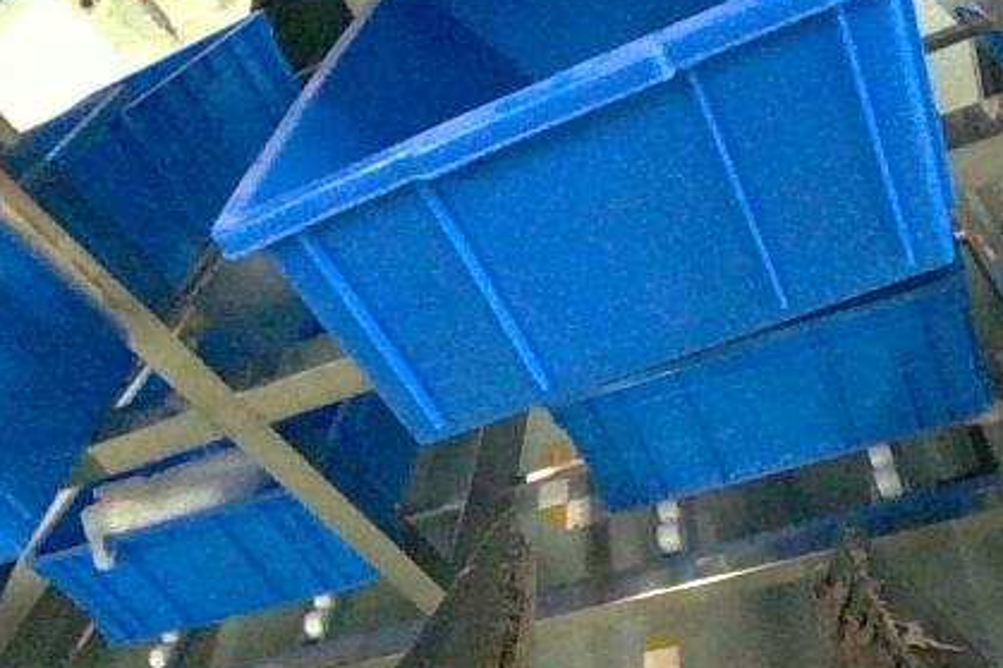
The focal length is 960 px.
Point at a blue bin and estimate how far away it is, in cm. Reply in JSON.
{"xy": [621, 137], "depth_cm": 42.4}
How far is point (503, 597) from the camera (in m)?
0.08
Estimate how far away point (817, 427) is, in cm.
94.8
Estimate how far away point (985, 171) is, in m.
0.59
